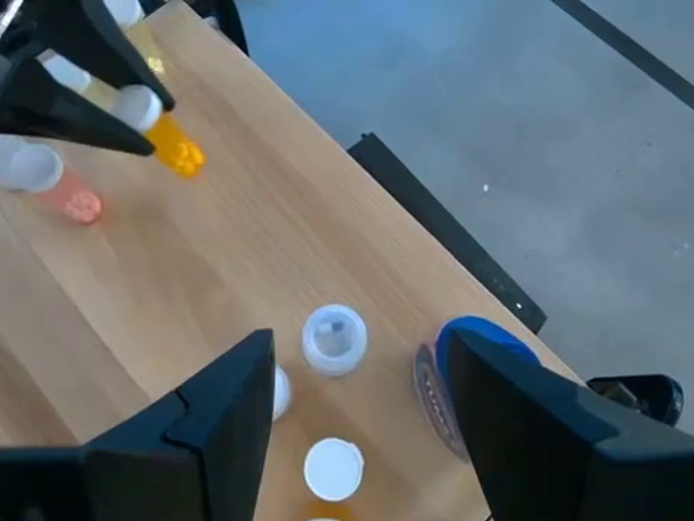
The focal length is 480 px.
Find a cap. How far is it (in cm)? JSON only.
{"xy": [334, 462], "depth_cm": 21.3}
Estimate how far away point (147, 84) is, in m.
0.252
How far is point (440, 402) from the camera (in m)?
0.224
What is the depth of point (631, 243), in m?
1.365
